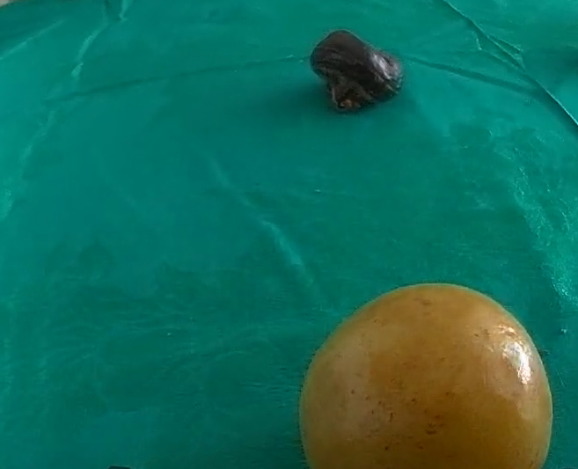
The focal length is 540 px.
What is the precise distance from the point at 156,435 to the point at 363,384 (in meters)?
0.065

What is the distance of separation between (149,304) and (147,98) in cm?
13.3

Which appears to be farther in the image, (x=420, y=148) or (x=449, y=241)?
(x=420, y=148)

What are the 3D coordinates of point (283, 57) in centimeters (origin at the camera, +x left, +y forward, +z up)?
(0.4, 27.4, 9.3)

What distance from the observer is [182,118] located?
234 mm

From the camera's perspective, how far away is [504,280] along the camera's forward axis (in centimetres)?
15.1

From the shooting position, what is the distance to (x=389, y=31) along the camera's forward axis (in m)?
0.295

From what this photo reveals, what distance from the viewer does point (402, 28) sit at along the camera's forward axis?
0.298 m

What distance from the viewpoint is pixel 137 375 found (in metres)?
0.137

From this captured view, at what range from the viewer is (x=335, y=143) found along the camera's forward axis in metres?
0.209

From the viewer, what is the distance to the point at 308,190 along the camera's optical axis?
188 millimetres

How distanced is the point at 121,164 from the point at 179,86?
0.214ft

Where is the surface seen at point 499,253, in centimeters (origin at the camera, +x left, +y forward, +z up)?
(-6.5, 16.0, -0.5)

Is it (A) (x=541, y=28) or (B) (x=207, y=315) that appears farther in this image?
(A) (x=541, y=28)

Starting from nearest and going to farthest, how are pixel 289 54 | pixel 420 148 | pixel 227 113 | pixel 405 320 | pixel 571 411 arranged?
pixel 405 320 < pixel 571 411 < pixel 420 148 < pixel 227 113 < pixel 289 54

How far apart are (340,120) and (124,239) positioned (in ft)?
0.330

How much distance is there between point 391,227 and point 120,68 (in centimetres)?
19.5

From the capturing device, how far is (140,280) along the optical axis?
0.163m

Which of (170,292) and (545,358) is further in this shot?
(170,292)

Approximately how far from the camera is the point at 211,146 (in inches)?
8.45

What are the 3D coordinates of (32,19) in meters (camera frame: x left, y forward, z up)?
(0.217, 0.402, 0.190)

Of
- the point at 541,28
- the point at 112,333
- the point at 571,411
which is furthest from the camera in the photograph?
the point at 541,28

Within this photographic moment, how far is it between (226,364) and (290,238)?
49 mm
